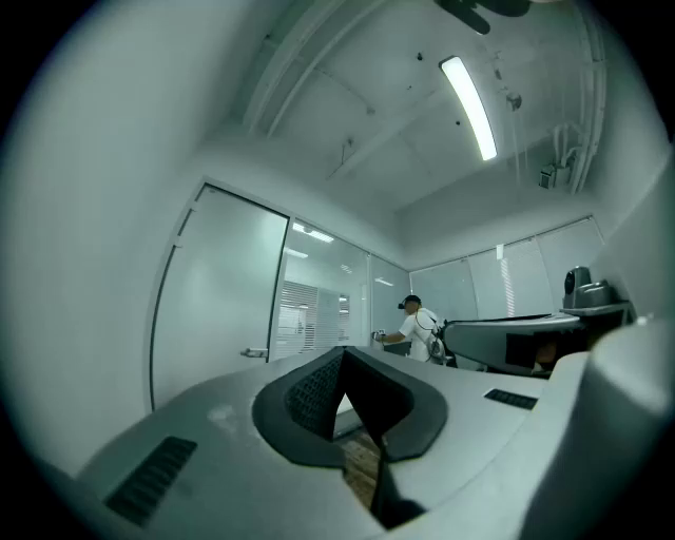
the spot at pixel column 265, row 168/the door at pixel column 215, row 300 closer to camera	door at pixel column 215, row 300
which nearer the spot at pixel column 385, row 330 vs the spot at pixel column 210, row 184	spot at pixel column 210, row 184
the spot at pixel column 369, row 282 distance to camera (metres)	2.18
